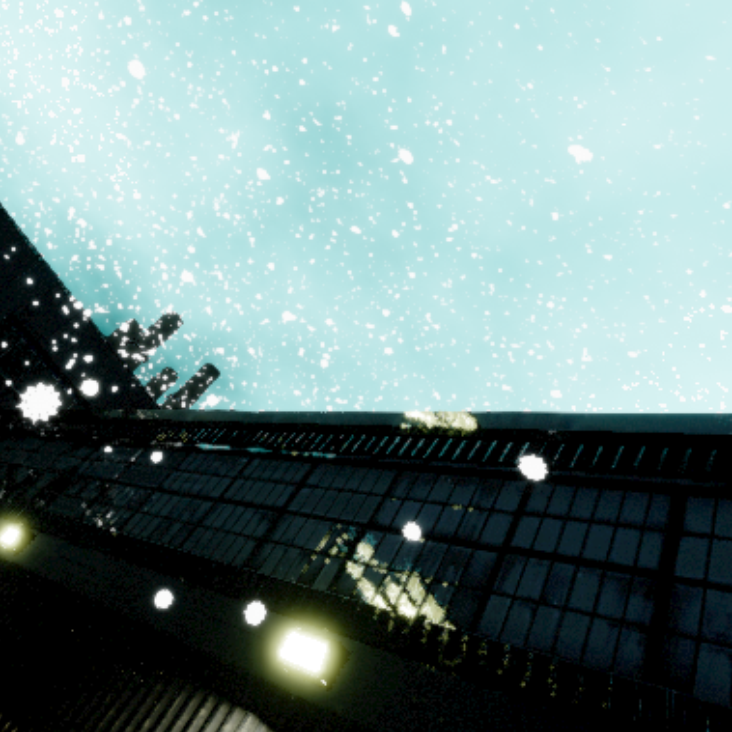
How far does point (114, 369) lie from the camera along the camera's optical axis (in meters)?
28.4

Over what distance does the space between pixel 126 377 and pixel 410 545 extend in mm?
25821

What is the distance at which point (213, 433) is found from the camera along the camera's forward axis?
350 inches

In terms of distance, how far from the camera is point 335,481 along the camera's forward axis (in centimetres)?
688

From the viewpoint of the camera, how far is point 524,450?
18.4 ft

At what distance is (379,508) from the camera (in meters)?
6.20

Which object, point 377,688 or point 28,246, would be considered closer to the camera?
point 377,688

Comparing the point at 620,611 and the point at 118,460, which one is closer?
the point at 620,611

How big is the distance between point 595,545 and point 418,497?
177 cm

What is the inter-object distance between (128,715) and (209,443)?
3644 millimetres

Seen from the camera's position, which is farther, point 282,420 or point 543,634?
point 282,420

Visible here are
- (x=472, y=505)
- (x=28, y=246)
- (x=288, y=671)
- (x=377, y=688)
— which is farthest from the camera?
(x=28, y=246)

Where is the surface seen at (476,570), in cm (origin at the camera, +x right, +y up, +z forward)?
(86, -154, 510)

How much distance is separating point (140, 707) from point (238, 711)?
3.56 ft

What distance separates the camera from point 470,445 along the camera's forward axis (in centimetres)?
602

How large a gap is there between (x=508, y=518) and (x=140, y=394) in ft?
87.5

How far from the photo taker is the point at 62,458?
1139 centimetres

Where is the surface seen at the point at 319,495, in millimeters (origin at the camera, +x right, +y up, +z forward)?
(-488, -1317, 6834)

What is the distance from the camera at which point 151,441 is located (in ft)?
32.3

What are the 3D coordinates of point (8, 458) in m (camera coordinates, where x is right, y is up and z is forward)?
(-7.18, -1.77, 12.88)

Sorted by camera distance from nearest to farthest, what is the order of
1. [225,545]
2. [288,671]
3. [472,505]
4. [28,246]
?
[288,671] → [472,505] → [225,545] → [28,246]

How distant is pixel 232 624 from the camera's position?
19.0ft

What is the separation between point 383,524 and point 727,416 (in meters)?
3.04
